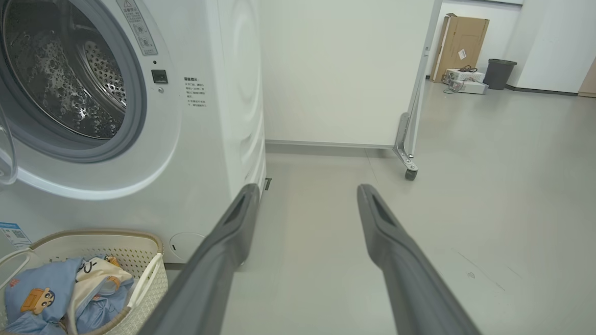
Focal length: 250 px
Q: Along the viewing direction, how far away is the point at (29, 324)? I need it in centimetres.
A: 38.2 centimetres.
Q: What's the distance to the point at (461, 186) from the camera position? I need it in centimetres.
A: 101.4 centimetres.
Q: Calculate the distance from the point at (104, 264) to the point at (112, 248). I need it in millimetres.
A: 42 millimetres.
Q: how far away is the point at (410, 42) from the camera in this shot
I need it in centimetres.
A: 93.3 centimetres.
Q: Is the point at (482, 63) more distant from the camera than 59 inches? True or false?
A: True.
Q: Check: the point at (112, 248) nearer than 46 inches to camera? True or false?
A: True.
